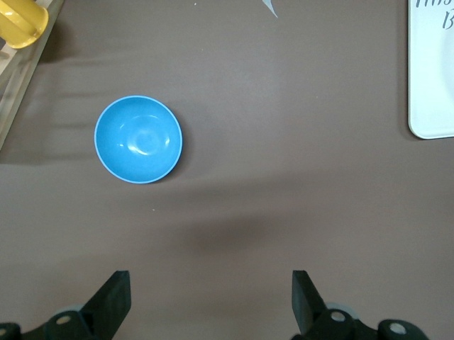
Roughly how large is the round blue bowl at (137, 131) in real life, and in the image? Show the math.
True span ≈ 13.5 cm
Edge pixels: (138, 95), (138, 183)
Span in the image = 183 − 95 = 88 px
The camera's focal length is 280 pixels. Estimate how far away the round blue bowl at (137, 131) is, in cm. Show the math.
Distance from the camera = focal length × true span ÷ span in the image = 280 × 13.5 ÷ 88 = 43.0 cm
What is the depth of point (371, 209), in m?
0.49
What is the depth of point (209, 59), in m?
0.46
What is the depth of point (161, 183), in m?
0.48
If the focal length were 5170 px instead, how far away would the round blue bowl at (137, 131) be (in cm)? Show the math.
Distance from the camera = focal length × true span ÷ span in the image = 5170 × 13.5 ÷ 88 = 793.1 cm
